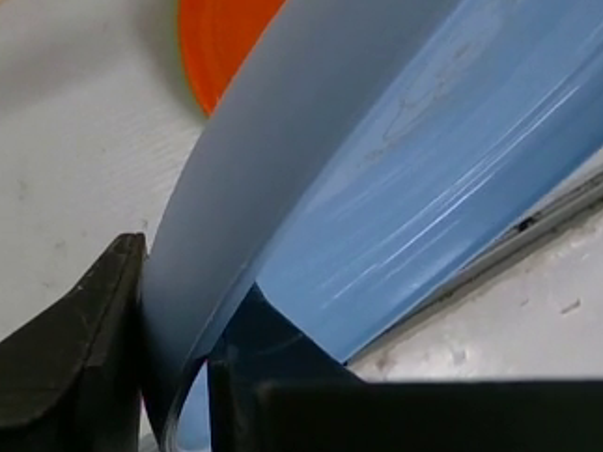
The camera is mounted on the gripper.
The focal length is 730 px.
[request] How far does the surface at (x=497, y=413) lie from the point of view of this shot?
[reply] about 3.5 cm
[request] Which one is farther, camera-wise: the surface at (x=495, y=159) or the surface at (x=19, y=56)?
[reply] the surface at (x=19, y=56)
[request] What's the 3D distance the surface at (x=495, y=159) to the surface at (x=497, y=413)?
[reply] about 21.9 cm
[request] Calculate the distance from the surface at (x=30, y=118) to the surface at (x=84, y=163).
[reply] about 3.4 cm
